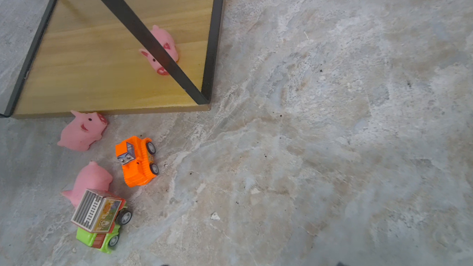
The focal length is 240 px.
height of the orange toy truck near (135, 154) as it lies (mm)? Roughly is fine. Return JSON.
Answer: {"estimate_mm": 34}
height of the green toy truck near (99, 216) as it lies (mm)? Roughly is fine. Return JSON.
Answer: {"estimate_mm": 37}
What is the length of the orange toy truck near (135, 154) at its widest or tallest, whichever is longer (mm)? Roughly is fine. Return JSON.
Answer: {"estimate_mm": 46}
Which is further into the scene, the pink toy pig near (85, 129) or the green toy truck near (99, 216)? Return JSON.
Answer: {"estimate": "pink toy pig"}
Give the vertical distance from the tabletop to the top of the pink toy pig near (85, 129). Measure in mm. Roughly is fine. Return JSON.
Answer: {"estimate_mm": 26}
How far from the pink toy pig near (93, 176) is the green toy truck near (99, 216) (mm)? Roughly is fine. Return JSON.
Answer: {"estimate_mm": 47}
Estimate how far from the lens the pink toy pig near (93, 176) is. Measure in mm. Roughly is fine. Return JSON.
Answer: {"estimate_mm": 238}
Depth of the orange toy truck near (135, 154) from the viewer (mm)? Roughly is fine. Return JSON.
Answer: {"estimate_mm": 234}
